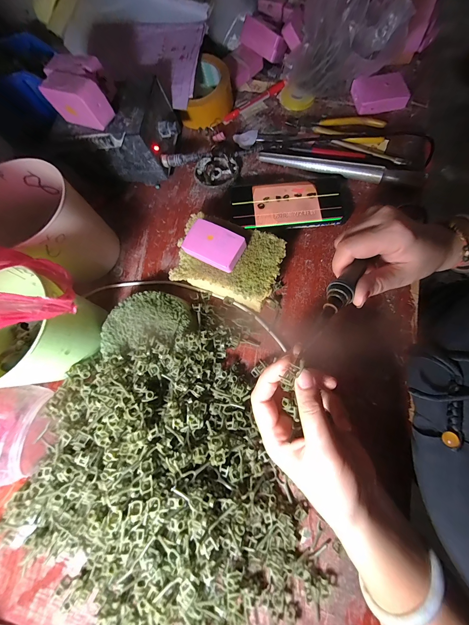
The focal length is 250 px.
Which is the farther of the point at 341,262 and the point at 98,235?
the point at 98,235

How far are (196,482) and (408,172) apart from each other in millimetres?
466

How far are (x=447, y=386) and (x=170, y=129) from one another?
1.466 ft

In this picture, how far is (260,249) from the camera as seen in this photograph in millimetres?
306

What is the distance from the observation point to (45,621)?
296 mm

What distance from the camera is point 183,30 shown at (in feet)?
1.251

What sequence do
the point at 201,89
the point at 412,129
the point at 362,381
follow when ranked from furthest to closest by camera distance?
1. the point at 201,89
2. the point at 412,129
3. the point at 362,381

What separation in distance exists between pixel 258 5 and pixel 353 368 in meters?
0.610

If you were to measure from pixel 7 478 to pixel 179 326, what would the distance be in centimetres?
20.0

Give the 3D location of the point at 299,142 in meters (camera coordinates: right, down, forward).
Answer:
(0.106, -0.277, 0.378)

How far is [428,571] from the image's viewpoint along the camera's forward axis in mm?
200

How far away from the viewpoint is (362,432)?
276mm

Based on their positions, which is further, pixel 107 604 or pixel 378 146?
pixel 378 146

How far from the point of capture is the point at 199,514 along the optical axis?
0.241 metres

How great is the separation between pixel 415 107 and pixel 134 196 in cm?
48.6

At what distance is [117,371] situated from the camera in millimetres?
282

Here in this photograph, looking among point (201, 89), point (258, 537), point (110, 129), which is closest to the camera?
point (258, 537)

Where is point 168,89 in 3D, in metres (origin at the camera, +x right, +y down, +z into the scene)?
(-0.103, -0.355, 0.381)

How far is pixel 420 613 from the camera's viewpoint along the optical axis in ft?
0.626

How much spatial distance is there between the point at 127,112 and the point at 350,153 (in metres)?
0.327

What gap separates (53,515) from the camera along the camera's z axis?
0.948ft

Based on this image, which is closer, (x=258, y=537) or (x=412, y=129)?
(x=258, y=537)

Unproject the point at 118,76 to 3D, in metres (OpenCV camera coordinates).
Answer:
(-0.174, -0.361, 0.372)
